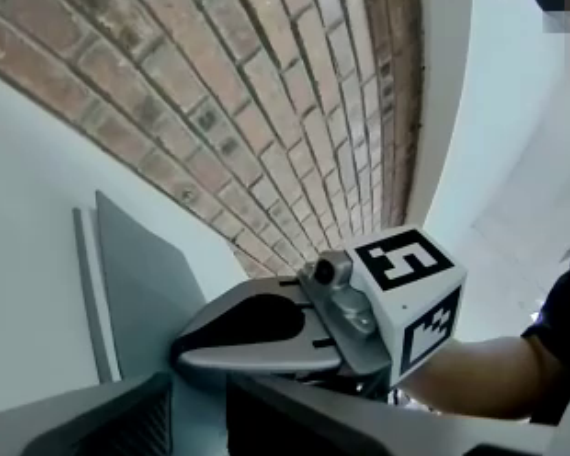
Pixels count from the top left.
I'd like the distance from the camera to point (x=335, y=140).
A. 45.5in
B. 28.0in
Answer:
B. 28.0in
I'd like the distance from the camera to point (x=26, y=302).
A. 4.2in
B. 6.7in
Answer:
A. 4.2in
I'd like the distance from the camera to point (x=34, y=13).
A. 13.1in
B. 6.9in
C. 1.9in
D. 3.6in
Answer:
B. 6.9in
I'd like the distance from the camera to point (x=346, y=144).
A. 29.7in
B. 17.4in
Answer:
A. 29.7in
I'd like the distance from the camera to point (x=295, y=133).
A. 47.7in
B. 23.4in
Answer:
B. 23.4in
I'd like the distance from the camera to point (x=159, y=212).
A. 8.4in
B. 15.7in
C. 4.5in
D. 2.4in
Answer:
B. 15.7in
